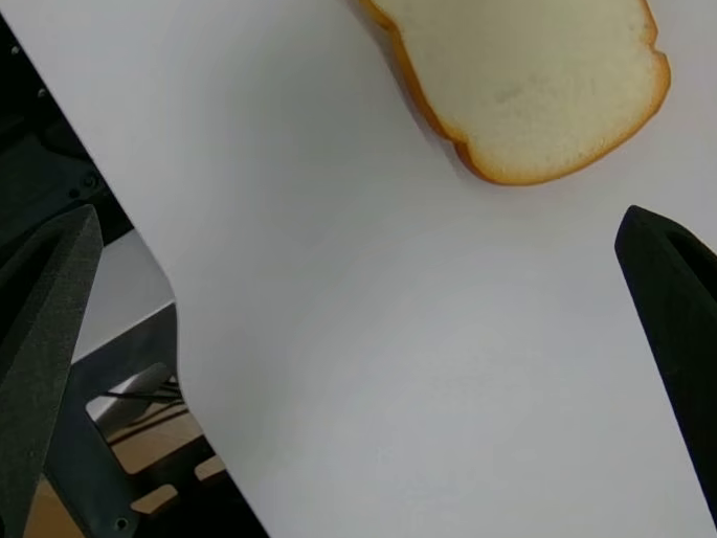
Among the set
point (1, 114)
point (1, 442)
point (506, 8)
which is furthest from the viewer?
point (1, 114)

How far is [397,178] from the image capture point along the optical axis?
0.317 meters

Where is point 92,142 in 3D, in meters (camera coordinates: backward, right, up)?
(-0.301, -0.122, 0.058)

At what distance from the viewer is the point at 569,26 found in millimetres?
298

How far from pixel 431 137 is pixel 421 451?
0.149 meters

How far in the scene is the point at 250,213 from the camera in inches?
12.28

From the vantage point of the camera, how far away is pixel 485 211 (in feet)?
1.060

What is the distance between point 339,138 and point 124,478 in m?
0.268

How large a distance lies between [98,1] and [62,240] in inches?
9.35

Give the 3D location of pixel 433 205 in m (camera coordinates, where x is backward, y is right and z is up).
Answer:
(-0.320, 0.034, 0.029)

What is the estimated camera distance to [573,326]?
0.333m

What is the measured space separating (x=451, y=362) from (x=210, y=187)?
140mm

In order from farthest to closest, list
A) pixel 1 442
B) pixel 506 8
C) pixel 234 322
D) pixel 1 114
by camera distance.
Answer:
pixel 1 114 > pixel 234 322 > pixel 506 8 > pixel 1 442

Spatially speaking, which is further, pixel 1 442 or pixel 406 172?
pixel 406 172

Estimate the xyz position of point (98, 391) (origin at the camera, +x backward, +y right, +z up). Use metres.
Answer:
(-0.418, -0.165, -0.078)

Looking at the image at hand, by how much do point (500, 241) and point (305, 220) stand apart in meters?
0.092

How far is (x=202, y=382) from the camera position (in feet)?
1.042

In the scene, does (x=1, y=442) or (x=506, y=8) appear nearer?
(x=1, y=442)

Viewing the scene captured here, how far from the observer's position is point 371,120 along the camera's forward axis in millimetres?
313

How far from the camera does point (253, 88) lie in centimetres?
30.6

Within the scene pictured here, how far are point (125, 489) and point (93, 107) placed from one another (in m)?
0.254

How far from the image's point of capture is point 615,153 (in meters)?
0.328
